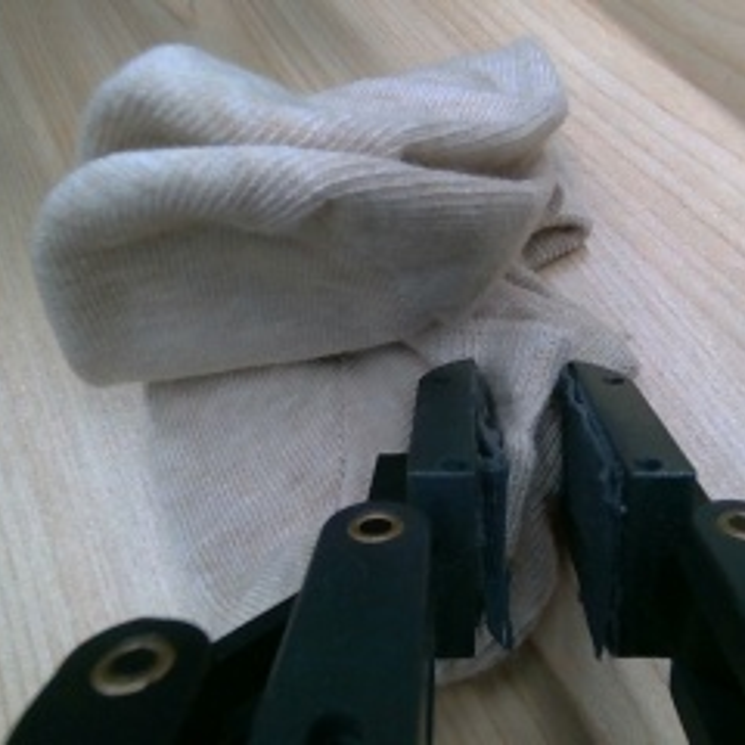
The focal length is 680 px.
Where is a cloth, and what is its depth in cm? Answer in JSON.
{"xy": [296, 240], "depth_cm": 8.5}
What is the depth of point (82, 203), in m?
0.077
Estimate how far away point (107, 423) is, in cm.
12.2
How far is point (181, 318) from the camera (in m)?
0.093
